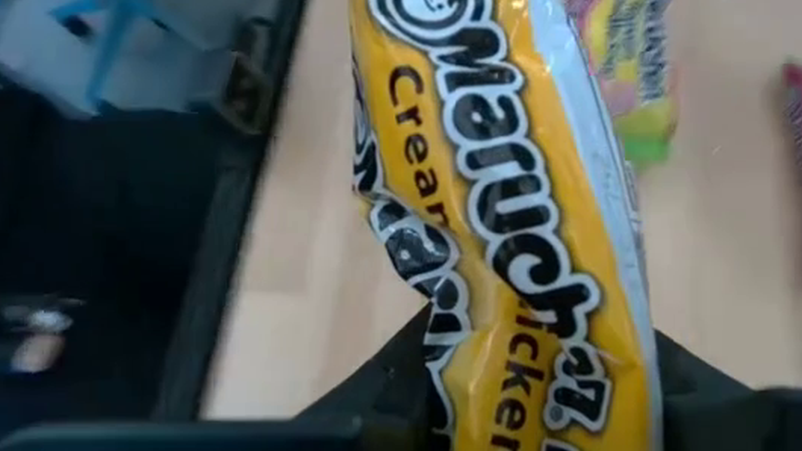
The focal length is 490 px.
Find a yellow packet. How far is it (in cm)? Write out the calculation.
Location: (500, 239)
Edge pixels: (387, 254), (636, 221)
Size in pixels = sqrt((636 - 387)**2 + (254 - 221)**2) = 251 px
Actual size ~ 3.7 cm
Depth = focal length * actual size / size in pixels = 490 * 3.7 / 251 = 7.2 cm
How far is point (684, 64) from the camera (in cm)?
32.1
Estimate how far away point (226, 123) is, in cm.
31.3
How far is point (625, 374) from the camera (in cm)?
6.3
